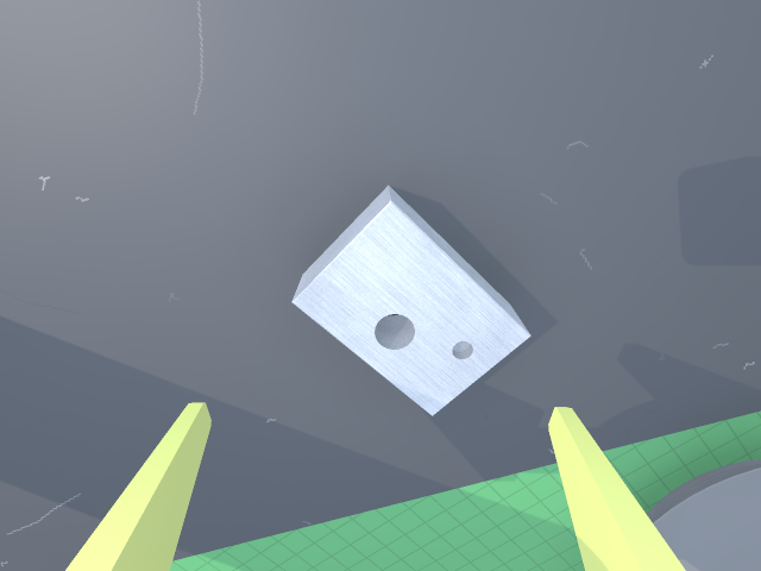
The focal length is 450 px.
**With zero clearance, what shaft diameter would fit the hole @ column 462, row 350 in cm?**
0.8cm

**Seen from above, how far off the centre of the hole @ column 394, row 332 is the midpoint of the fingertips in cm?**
0.6cm

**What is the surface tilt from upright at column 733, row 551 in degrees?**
90°

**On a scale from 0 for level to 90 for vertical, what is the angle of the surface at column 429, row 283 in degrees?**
0°

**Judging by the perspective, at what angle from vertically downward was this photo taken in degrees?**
23°

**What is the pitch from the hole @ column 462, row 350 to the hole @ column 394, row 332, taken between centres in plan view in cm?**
2.6cm

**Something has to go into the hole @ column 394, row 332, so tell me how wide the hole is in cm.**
1.4cm

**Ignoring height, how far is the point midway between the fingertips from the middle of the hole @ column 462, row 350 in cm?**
3.2cm

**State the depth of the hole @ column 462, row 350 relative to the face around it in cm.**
0.5cm

